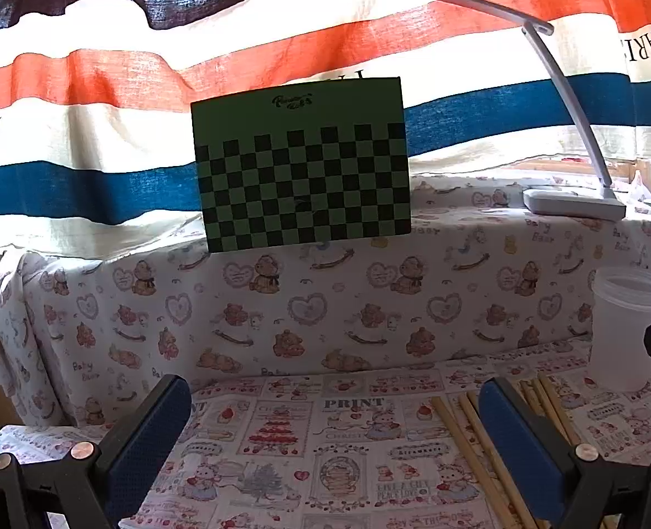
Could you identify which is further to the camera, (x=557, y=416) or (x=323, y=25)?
(x=323, y=25)

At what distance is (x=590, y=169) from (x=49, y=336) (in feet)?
2.795

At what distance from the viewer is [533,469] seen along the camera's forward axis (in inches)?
2.41

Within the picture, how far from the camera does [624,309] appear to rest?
8.07 inches

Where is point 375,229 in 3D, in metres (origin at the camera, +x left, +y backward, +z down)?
(-0.041, -0.283, -0.029)

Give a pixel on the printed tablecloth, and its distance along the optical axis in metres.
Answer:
(335, 491), 0.193 metres

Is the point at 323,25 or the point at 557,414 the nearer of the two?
the point at 557,414

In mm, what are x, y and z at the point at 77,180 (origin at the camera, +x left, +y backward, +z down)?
(280, -301, -98)

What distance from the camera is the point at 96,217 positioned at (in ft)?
1.038

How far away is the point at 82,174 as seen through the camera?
0.307m

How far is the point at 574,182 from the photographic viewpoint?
401 millimetres

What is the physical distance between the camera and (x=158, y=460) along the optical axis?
76 mm

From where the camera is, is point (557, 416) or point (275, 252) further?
point (275, 252)

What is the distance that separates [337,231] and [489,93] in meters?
0.295

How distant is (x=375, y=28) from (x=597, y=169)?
13.42 inches

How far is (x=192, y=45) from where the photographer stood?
0.297 meters

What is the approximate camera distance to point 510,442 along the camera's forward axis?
7.6cm

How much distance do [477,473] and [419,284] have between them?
0.182 metres
